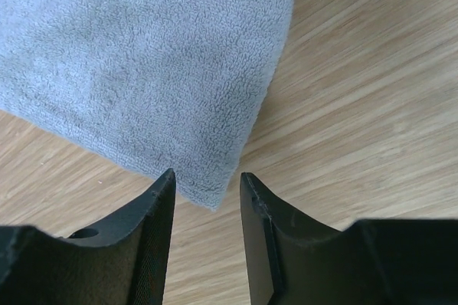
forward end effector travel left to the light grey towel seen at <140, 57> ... 6.0 centimetres.
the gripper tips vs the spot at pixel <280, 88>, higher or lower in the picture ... Lower.
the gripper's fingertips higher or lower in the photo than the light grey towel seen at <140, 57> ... Lower.
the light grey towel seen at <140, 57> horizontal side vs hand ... Left.
